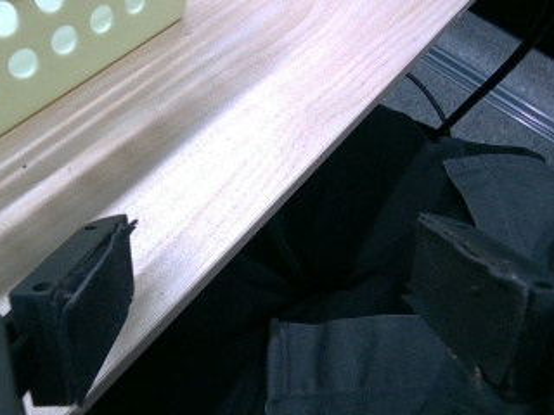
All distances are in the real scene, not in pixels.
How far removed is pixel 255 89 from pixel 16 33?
83mm

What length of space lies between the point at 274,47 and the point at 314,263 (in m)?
0.17

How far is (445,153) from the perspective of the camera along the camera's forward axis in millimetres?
295

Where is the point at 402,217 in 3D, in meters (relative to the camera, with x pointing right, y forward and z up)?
(0.088, 0.275, -0.007)

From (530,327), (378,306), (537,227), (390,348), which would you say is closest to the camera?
(530,327)

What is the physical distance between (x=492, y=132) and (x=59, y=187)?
155.1cm

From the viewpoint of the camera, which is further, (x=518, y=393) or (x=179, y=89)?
(x=179, y=89)

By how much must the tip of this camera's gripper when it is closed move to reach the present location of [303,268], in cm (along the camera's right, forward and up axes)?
(2.0, 17.1, -3.8)

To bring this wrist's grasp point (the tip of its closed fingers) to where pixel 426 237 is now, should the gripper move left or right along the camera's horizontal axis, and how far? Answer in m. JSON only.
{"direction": "right", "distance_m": 0.037}

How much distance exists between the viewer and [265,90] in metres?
0.15

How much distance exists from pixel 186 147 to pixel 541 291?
0.350ft

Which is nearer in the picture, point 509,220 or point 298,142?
point 298,142

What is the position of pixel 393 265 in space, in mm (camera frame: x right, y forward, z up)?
(77, 259, -39)

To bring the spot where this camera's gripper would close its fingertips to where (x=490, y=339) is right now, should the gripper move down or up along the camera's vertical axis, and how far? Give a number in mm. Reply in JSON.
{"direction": "down", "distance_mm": 18}

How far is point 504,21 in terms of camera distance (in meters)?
1.64

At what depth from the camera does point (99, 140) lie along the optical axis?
0.413 feet

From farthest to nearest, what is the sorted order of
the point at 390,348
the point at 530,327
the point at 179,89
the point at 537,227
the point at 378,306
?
the point at 537,227
the point at 378,306
the point at 390,348
the point at 179,89
the point at 530,327

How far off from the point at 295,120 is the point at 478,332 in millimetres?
96

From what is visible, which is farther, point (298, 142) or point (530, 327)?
point (298, 142)

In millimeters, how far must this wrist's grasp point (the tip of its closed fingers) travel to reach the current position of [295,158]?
37

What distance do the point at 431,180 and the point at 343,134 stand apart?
15.7 cm

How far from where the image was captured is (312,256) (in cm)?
28.3

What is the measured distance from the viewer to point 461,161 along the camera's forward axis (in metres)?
0.28

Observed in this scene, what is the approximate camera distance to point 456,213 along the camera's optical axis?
27.2 centimetres

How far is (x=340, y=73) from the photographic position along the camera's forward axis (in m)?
0.16

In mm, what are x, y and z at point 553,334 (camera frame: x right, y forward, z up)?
(47, 69, -22)

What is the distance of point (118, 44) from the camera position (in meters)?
0.14
